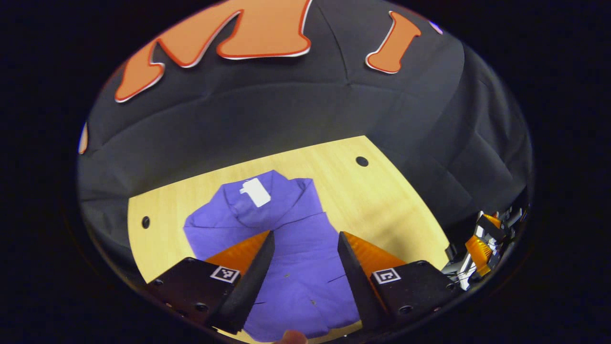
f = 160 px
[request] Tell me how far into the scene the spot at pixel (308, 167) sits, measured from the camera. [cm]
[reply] ~52.6 centimeters.
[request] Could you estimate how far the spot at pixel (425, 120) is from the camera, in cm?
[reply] ~41.2 centimeters.
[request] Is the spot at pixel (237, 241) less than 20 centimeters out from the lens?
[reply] No.
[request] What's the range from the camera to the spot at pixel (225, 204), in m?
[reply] ~0.396 meters.
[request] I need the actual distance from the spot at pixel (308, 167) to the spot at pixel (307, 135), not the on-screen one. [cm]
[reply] ~12.4 centimeters.
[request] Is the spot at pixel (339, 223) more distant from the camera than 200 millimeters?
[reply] Yes.
